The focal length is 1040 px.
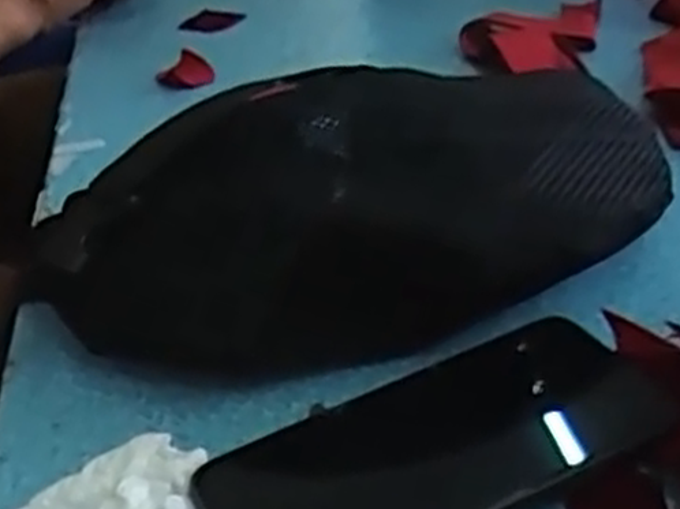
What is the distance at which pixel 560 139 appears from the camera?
429mm

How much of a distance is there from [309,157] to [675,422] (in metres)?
0.17

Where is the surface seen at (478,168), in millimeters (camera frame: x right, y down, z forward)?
(55, -34, 407)

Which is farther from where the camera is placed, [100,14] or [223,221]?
[100,14]

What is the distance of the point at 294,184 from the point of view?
0.40m

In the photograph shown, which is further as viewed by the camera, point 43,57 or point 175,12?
point 43,57

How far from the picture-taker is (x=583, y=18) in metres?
0.66

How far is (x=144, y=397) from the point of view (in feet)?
1.36

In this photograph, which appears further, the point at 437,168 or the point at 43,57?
the point at 43,57

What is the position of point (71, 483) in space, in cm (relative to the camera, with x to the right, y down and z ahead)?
(-9.3, 8.0, 36.3)

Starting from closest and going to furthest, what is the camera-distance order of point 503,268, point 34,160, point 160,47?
point 503,268
point 160,47
point 34,160

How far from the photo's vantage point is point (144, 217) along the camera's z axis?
410 mm

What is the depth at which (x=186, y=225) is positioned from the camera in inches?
16.02

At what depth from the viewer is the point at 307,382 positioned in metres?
0.41

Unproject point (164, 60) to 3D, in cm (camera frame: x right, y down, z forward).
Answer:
(-11.0, -12.1, 65.3)

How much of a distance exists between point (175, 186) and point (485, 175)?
12.1 cm

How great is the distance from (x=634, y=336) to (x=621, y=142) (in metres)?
0.09

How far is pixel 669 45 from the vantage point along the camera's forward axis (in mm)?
600

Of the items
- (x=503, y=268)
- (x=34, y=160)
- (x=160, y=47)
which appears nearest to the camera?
(x=503, y=268)

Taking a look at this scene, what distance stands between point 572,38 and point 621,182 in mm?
232

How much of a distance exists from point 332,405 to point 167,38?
0.38 m

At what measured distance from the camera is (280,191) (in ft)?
1.31

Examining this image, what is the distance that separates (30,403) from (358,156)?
0.16 m
